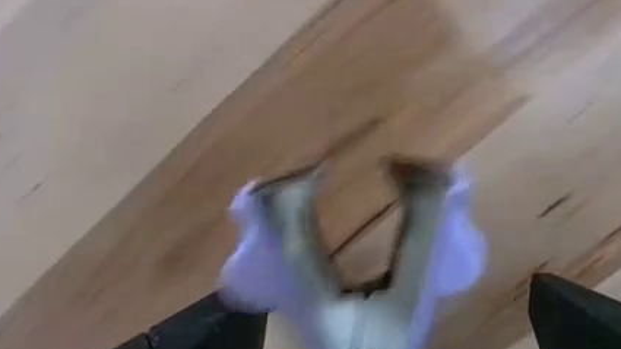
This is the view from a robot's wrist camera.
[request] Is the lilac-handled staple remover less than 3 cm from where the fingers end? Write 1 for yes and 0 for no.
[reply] 1
